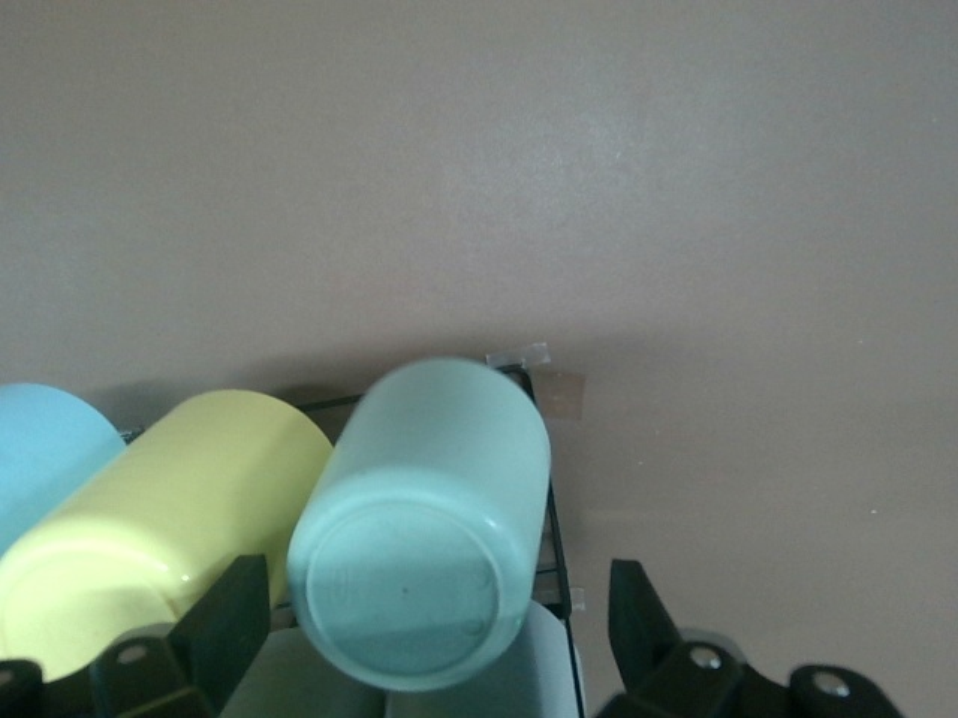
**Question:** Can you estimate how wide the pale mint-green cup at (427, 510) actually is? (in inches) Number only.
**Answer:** 2.4

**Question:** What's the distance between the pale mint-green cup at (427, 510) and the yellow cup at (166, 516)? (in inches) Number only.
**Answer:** 2.6

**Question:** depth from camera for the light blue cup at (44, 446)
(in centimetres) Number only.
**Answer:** 18.5

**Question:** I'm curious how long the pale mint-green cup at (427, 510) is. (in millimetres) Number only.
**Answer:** 103

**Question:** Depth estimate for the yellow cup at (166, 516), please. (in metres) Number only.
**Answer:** 0.145

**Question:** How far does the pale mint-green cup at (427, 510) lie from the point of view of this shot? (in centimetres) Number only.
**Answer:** 14.0

